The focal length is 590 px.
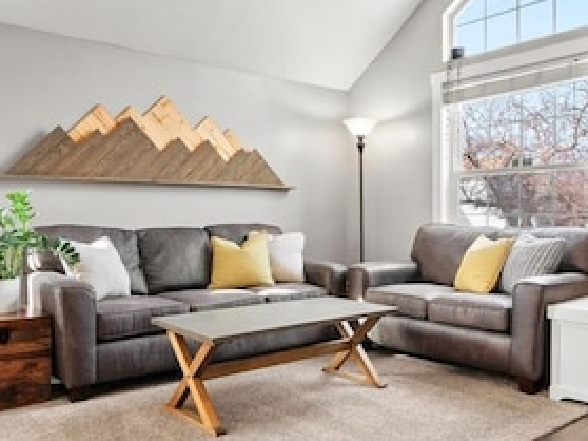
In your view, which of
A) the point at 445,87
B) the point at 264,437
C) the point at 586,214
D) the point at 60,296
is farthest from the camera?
the point at 445,87

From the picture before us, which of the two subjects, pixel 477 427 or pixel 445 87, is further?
pixel 445 87

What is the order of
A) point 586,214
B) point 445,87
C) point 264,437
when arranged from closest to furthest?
point 264,437 < point 586,214 < point 445,87

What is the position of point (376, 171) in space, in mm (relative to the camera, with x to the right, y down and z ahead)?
(743, -433, 5315)

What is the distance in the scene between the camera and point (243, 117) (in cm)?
488

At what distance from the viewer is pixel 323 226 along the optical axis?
5426mm

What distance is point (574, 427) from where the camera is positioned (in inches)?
105

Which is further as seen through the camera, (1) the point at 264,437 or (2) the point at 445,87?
(2) the point at 445,87

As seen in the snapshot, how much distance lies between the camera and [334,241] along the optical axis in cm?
550

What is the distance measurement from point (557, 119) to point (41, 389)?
12.0ft

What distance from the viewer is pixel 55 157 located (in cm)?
389

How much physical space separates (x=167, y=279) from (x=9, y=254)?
1059 millimetres

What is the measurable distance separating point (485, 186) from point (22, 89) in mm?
3348

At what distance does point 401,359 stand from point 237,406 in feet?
4.33

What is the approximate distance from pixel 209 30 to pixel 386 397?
2878 mm

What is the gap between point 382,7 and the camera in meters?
4.82

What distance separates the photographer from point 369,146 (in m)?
5.38

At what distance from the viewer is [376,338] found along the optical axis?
4.07 m

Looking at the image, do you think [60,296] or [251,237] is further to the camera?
[251,237]

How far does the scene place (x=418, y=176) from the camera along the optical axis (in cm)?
495

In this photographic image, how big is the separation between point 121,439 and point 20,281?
4.09 feet

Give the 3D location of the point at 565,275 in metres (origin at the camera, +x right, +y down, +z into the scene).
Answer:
(1.56, 0.31, 3.37)

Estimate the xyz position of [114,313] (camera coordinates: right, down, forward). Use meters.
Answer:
(-0.95, 0.49, 3.16)
